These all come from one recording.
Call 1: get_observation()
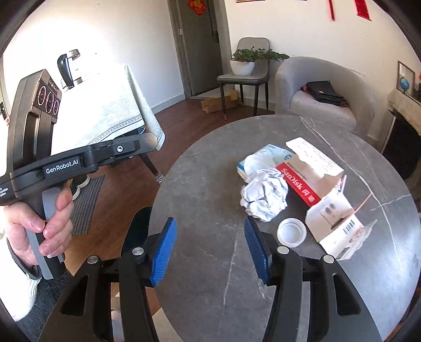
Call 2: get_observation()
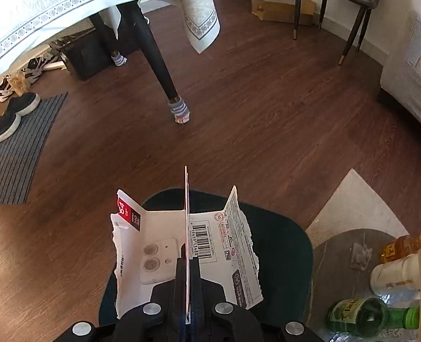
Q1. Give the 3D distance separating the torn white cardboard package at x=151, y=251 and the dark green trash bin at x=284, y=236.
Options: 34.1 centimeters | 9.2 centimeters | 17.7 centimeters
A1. 17.7 centimeters

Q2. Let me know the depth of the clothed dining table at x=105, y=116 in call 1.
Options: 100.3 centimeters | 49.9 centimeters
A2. 49.9 centimeters

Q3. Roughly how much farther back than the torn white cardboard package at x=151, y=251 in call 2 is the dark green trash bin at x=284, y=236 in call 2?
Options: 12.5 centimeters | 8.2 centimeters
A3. 12.5 centimeters

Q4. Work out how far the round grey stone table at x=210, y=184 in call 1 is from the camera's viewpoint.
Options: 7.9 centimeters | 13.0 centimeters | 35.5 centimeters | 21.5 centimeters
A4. 21.5 centimeters

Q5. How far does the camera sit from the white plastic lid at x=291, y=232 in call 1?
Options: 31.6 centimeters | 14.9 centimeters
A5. 14.9 centimeters

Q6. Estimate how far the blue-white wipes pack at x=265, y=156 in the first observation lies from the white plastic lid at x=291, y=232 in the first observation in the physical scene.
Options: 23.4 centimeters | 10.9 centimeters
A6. 10.9 centimeters

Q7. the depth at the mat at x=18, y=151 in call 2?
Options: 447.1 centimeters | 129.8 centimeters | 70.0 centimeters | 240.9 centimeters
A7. 70.0 centimeters

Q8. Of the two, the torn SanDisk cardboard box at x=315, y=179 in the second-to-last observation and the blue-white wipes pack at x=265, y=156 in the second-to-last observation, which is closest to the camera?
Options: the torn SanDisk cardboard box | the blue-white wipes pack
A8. the torn SanDisk cardboard box

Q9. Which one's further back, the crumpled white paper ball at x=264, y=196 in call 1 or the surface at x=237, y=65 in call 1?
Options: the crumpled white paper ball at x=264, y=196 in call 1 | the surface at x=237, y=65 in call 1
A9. the surface at x=237, y=65 in call 1

